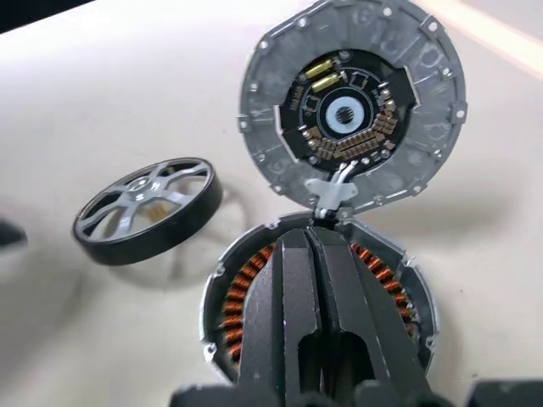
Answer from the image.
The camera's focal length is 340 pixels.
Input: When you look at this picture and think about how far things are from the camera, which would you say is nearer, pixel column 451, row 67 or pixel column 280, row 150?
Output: Pixel column 451, row 67
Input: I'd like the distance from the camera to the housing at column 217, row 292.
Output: 14.8 cm
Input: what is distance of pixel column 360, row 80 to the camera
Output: 13.4 cm
